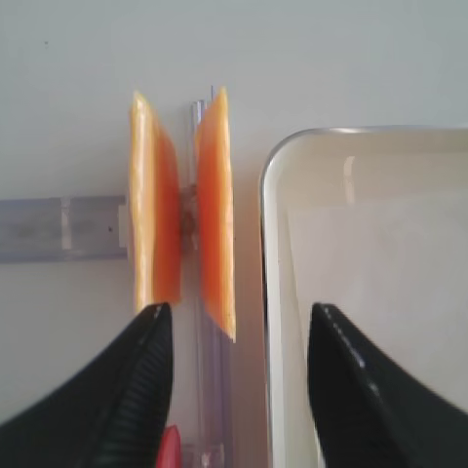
need to line the fingers up with the cream tray at x=275, y=293, which way, left or right?
Should be right.
How far does the hand have to reach forward to get level with the cream tray at x=275, y=293?
Around 12.3 cm to go.
